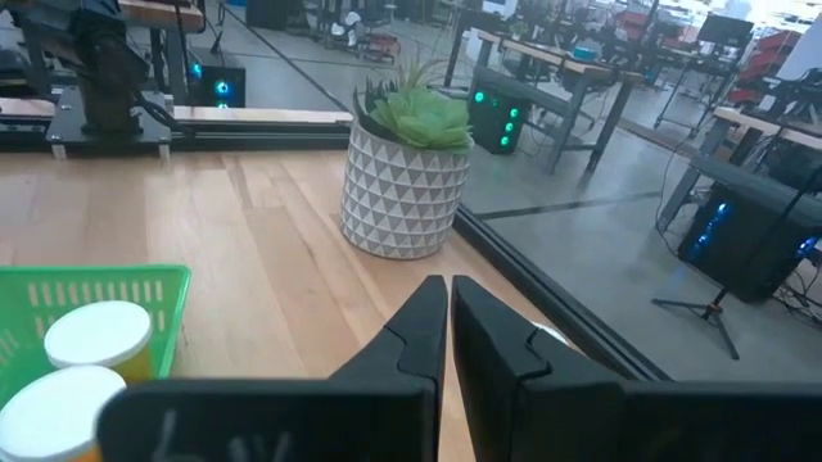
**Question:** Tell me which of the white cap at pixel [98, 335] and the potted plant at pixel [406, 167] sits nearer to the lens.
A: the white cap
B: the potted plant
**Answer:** A

